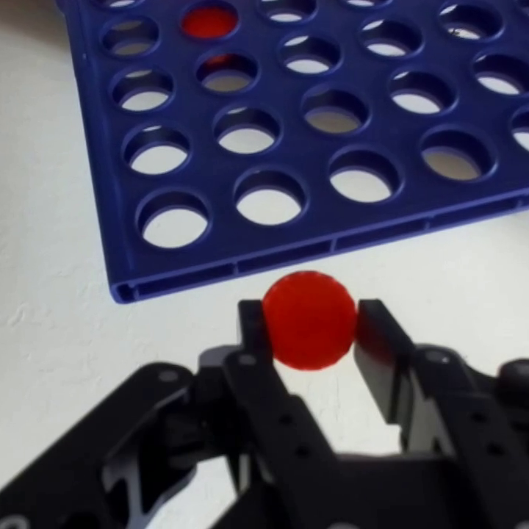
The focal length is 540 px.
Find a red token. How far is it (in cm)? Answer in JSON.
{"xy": [309, 306], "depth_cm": 16.1}
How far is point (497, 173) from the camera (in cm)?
18.6
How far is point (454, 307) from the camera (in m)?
0.559
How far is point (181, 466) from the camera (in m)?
0.120
